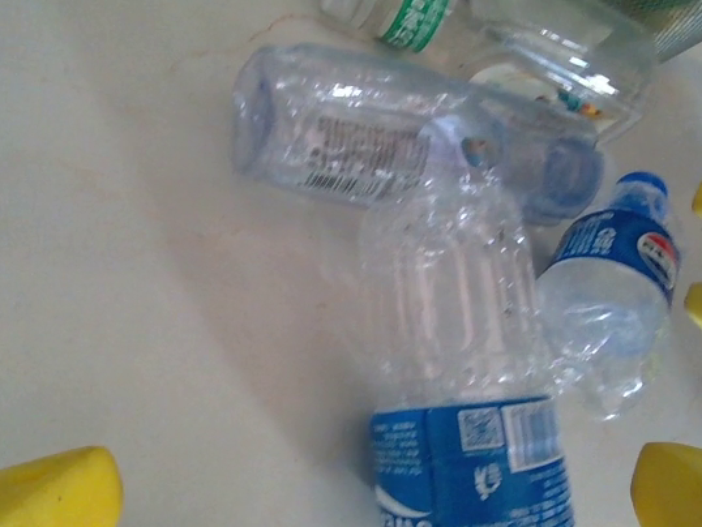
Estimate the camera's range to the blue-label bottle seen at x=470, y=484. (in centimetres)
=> 14 cm.
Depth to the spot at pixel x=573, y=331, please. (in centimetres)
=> 20 cm.
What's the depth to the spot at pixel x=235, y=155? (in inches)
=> 8 in.
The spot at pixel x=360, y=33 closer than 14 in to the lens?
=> Yep.
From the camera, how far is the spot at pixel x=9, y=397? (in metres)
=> 0.14 m.
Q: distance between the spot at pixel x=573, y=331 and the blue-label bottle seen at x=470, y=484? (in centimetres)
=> 8 cm.
